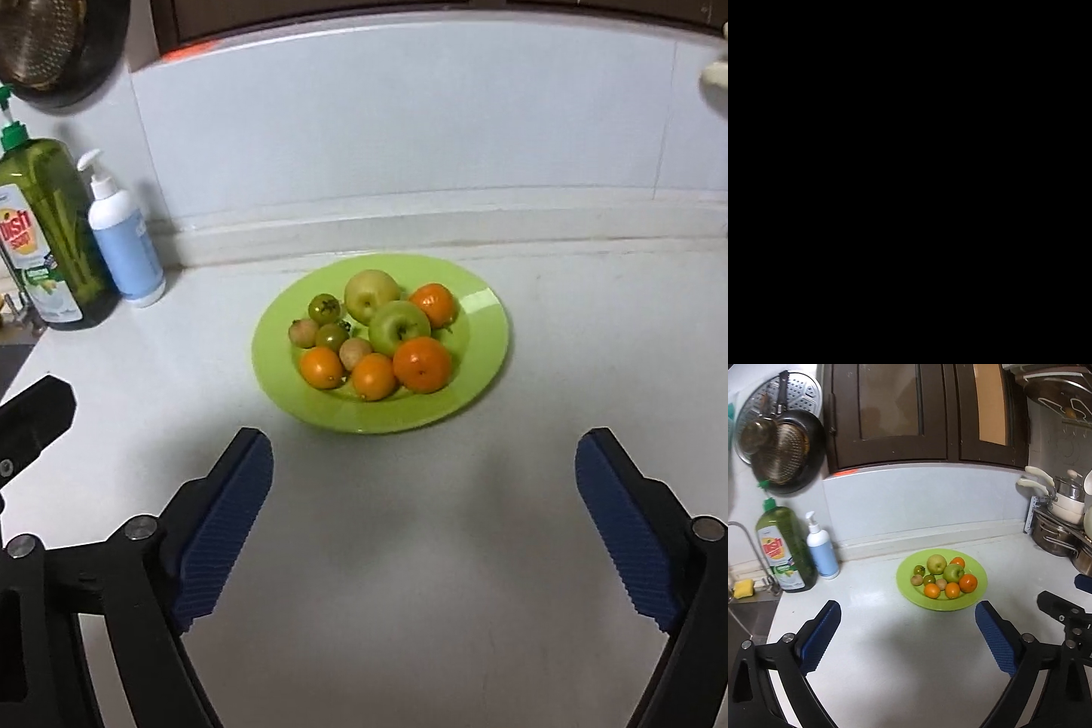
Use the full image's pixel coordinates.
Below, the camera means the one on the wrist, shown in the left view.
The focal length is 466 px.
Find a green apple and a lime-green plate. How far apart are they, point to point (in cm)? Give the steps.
Green apple: pixel (400, 324), depth ~ 35.6 cm
Lime-green plate: pixel (478, 358), depth ~ 36.5 cm
Difference in the image plane ~ 6.8 cm
Depth difference = 36.5 - 35.6 = 0.9 cm
Total distance = sqrt(difference in the image plane**2 + depth difference**2) = sqrt(6.8**2 + 0.9**2) = 6.9 cm
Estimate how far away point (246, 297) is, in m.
0.471
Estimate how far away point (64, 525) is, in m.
0.253
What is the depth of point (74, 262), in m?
0.400
